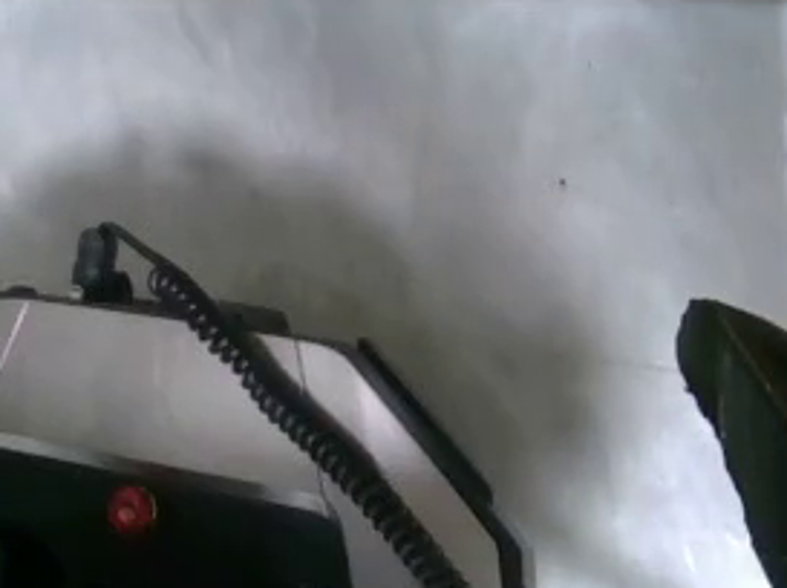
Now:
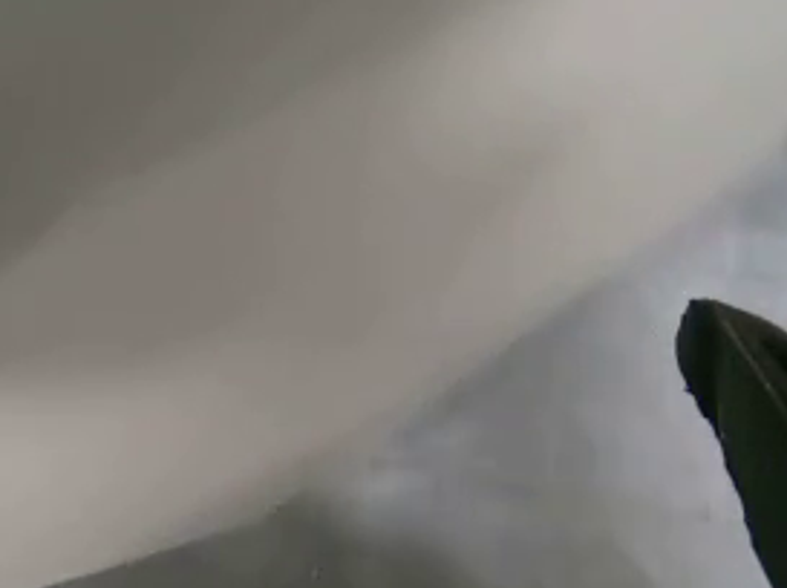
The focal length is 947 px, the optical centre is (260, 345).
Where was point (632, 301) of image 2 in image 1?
[687, 177]
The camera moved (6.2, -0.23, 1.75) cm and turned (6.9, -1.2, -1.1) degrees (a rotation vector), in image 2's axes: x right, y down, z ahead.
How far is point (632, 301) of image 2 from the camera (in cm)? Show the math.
Match in image 1: (687, 177)
Lens distortion: small
Corrected for the turn = (687, 177) rotated by (-6.9, 1.2, 1.1) degrees = (707, 300)
Parallax in x = 707 - 632 = 75 px
Pixels from centre = 707 - 260 = 447 px
Depth = (focal length * move right - pixels from centre * move ahead) / parallax = (947 * 6.2 - 447 * 1.75) / 75 = (5871.4 - 782.25) / 75 = 5089.15 / 75 = 67.9 cm
